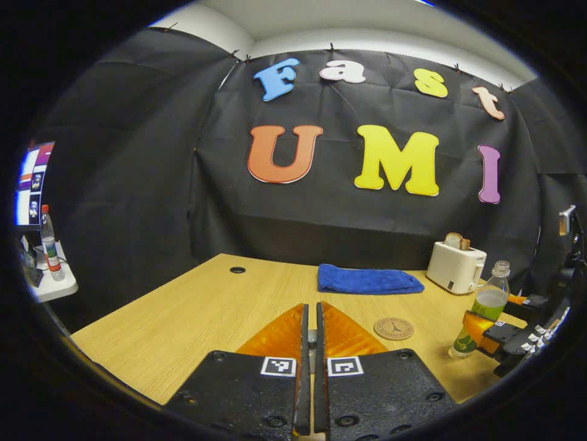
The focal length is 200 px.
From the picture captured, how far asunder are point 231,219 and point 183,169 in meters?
0.341

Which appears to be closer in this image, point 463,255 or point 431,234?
point 463,255

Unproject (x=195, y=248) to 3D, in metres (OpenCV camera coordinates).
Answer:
(-0.445, 0.140, 0.803)

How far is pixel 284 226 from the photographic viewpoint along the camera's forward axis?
2.370 feet

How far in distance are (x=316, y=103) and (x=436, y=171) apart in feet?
1.970

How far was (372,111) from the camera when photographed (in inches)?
25.26

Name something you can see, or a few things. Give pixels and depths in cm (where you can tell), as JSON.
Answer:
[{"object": "white toaster", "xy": [457, 267], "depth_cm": 40.5}, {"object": "wooden table", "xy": [195, 319], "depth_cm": 30.1}, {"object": "small shelf", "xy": [51, 288]}, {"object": "round cork coaster", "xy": [394, 329], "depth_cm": 29.9}, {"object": "folded blue towel", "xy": [369, 280], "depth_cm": 52.8}]

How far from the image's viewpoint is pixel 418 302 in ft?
1.310

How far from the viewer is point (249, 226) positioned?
29.89 inches

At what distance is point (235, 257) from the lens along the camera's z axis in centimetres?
74.1

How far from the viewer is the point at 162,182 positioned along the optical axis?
0.655 m

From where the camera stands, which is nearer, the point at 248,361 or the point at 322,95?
the point at 248,361

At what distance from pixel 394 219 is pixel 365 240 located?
0.450 feet

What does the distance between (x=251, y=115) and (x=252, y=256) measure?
2.394ft

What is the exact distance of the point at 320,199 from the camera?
69.8 centimetres

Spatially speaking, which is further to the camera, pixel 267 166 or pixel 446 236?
pixel 267 166

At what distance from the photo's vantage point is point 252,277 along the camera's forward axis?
56.5cm

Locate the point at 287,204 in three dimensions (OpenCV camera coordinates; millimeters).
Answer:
(-24, -66, 724)
